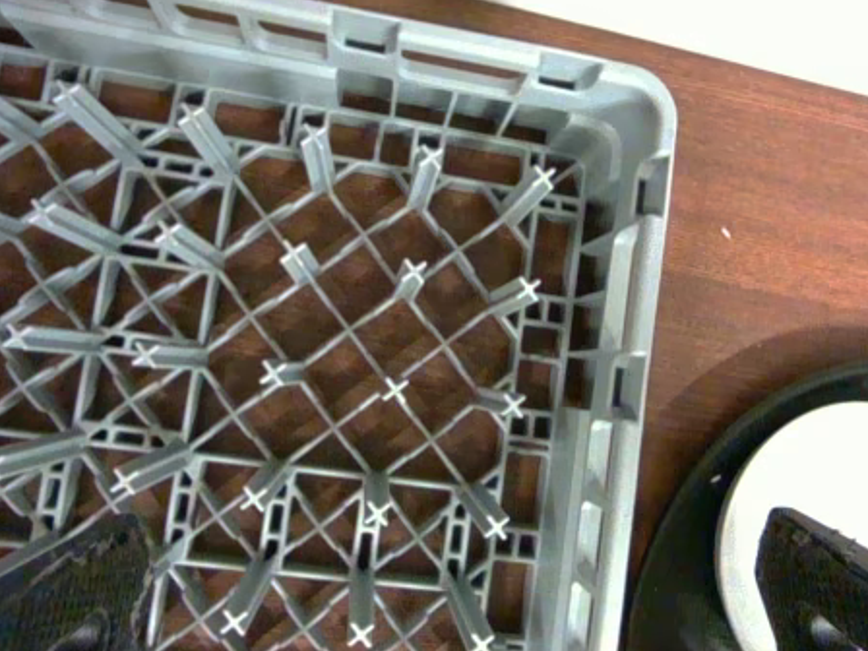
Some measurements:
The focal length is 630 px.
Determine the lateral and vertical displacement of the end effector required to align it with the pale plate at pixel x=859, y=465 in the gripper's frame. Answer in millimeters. right by 252mm and down by 182mm
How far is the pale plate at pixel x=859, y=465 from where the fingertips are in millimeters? 395mm
